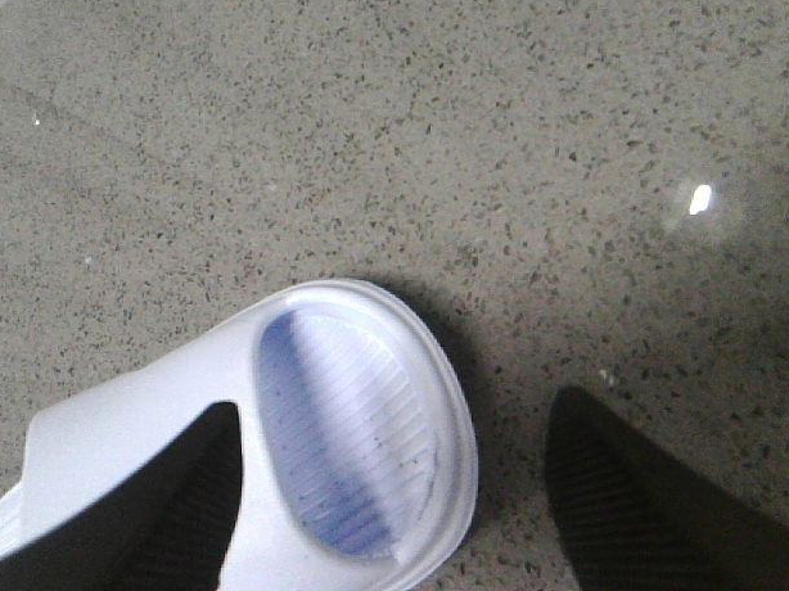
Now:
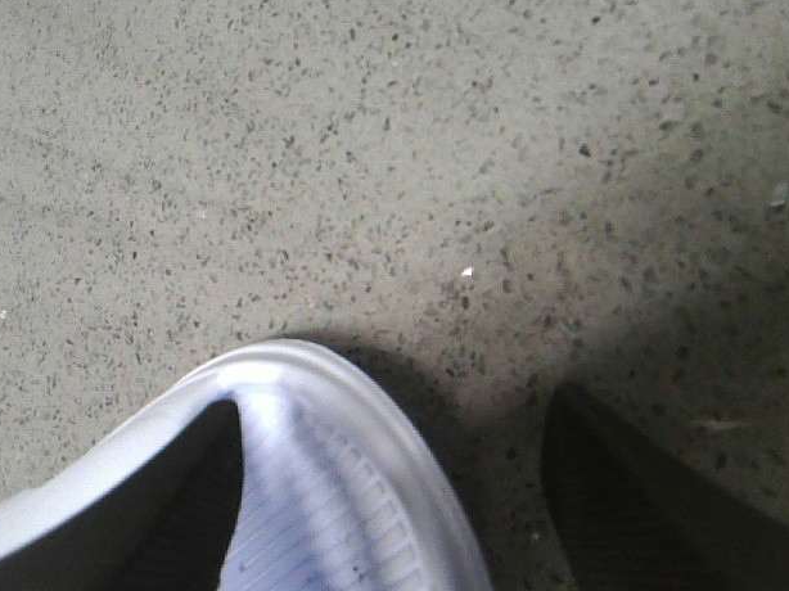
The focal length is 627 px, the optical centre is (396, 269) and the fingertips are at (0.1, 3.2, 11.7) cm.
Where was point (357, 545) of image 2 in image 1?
[380, 422]
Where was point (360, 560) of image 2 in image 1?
[380, 433]
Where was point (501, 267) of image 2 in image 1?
[504, 237]
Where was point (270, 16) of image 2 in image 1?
[344, 41]
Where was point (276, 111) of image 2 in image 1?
[341, 113]
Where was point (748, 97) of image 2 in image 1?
[688, 126]
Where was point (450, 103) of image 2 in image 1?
[478, 116]
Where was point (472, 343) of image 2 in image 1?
[477, 291]
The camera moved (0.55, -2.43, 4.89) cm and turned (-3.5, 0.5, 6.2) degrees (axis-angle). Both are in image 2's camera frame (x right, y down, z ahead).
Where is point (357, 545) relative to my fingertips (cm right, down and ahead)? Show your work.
In image 1: (380, 422)
Lens distortion: small
With the camera's turn undone = (380, 422) rotated by (3.5, -0.5, -6.2) degrees = (389, 383)
Shift in y = 383 − 545 = -162 px
Pixels from centre = 383 − 269 = 114 px
Depth = (focal length × move down − pixels from centre × move ahead) ÷ shift = (627 × (-2.43) − 114 × 4.89) ÷ (-162) = (-1523.61 − 557.46) ÷ (-162) = -2081.07 ÷ (-162) = 12.8 cm
Right of the camera = (x − centre x) × depth ÷ focal length = (357 − 396) × 12.8 ÷ 627 = -0.8 cm
Down from the camera = (y − centre y) × depth ÷ focal length = (545 − 269) × 12.8 ÷ 627 = 5.6 cm
From the fingertips = (right, down, depth) − fingertips = (-0.8, 5.6, 12.8) − (0.1, 3.2, 11.7) = (-0.9, 2.4, 1.1) cm
Between the fingers? no
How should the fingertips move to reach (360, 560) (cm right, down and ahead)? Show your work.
In image 1: (380, 433)
Lens distortion: small
With the camera's turn undone = (380, 433) rotated by (3.5, -0.5, -6.2) degrees = (390, 394)
Shift in y = 394 − 560 = -166 px
Pixels from centre = 394 − 269 = 125 px
Depth = (focal length × move down − pixels from centre × move ahead) ÷ shift = (627 × (-2.43) − 125 × 4.89) ÷ (-166) = (-1523.61 − 611.25) ÷ (-166) = -2134.86 ÷ (-166) = 12.9 cm
Right of the camera = (x − centre x) × depth ÷ focal length = (360 − 396) × 12.9 ÷ 627 = -0.7 cm
Down from the camera = (y − centre y) × depth ÷ focal length = (560 − 269) × 12.9 ÷ 627 = 6.0 cm
From the fingertips = (right, down, depth) − fingertips = (-0.7, 6.0, 12.9) − (0.1, 3.2, 11.7) = (-0.8, 2.8, 1.2) cm
Between the fingers? no
